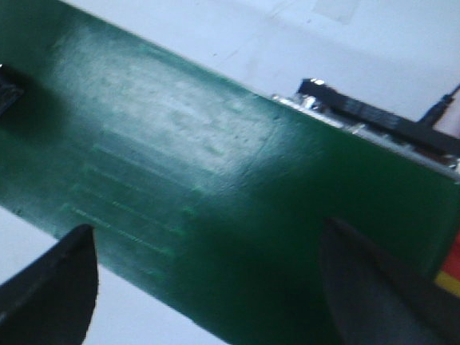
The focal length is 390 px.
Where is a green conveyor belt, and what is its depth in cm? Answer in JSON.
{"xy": [206, 184], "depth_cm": 24.4}
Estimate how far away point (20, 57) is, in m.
0.267
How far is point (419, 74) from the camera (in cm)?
29.4
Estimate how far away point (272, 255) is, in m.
0.236
